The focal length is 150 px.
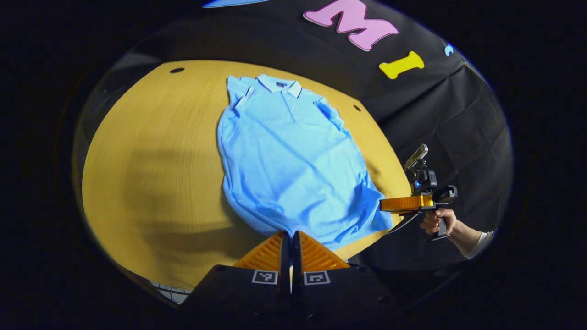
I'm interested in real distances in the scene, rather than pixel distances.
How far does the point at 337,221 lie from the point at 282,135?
0.234 metres

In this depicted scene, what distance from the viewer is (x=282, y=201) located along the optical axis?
0.780 feet

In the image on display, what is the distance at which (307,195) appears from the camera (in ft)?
0.884

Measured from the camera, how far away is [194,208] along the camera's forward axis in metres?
0.166

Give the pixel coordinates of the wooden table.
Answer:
[151, 151]

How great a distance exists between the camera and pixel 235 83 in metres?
0.343

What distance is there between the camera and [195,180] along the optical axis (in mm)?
186

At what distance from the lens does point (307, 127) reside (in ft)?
1.250

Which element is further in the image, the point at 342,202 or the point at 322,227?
the point at 342,202

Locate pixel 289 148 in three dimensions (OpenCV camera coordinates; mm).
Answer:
(-15, -47, 308)

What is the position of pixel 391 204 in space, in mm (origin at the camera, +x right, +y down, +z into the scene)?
(209, 91, 268)

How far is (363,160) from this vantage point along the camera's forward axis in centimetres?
42.5

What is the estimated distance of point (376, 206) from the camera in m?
0.288

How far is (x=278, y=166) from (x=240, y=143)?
0.086m

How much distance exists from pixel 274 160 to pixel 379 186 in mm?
357

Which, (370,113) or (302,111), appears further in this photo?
(370,113)

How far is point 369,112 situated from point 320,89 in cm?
47.6

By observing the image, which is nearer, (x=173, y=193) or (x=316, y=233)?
(x=173, y=193)
